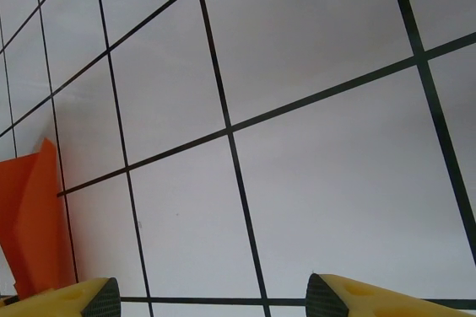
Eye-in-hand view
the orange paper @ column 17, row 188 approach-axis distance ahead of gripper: 198 millimeters
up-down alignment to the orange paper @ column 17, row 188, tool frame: 79 millimeters down
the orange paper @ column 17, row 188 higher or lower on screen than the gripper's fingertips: Higher
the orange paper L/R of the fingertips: Left
